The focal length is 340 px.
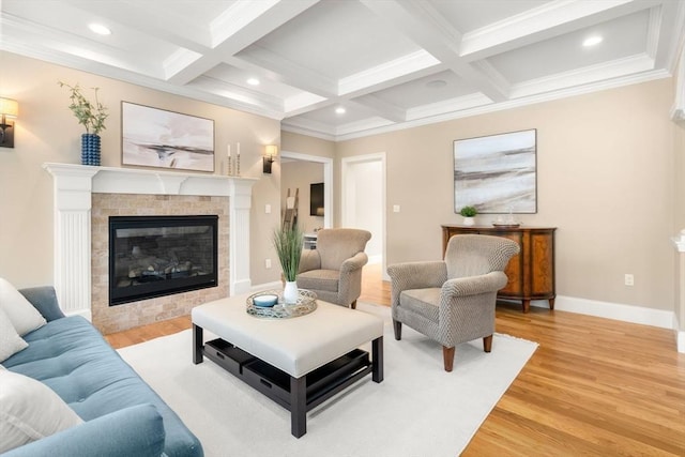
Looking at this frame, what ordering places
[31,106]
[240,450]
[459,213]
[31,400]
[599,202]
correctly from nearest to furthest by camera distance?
[31,400]
[240,450]
[31,106]
[599,202]
[459,213]

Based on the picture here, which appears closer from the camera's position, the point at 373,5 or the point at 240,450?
the point at 240,450

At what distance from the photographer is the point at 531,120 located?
3980 mm

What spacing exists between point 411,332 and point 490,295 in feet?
2.83

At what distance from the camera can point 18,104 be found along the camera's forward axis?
2734mm

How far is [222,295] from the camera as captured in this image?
13.5 ft

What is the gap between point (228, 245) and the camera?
418cm

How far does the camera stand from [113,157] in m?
3.25

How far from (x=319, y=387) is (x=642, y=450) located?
5.25 feet

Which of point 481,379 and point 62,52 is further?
point 62,52

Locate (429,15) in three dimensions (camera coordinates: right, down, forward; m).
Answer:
(0.63, -1.53, 2.43)

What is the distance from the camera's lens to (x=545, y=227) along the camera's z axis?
3781mm

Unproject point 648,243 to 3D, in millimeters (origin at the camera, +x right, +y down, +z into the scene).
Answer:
(3020, 148, 3338)

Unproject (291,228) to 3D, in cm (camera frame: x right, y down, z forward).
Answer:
(-36, 0, 239)

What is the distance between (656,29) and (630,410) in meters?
2.81

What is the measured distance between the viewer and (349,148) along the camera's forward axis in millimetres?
5891

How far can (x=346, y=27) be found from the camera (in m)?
2.68

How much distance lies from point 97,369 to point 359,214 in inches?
239

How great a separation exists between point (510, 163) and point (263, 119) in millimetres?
3178

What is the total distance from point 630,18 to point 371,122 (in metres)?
3.31

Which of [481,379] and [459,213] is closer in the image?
[481,379]

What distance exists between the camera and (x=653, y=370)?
2.39 m

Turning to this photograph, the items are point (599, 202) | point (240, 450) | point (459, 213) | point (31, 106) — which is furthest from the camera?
point (459, 213)
